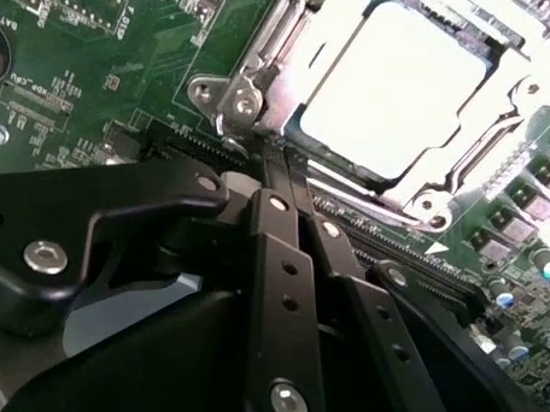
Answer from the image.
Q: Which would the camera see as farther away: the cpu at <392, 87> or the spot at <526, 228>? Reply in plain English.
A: The spot at <526, 228>, I'd say.
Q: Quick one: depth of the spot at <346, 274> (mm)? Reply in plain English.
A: Estimated at 107 millimetres.
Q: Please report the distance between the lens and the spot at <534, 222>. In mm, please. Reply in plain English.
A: The camera is 173 millimetres from the spot at <534, 222>.
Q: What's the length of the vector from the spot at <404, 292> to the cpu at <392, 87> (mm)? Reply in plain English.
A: Best guess: 60 millimetres.
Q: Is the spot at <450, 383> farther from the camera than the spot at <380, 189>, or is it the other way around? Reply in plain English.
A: My answer is the spot at <380, 189>.
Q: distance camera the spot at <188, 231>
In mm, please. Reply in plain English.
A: 105 millimetres from the camera.
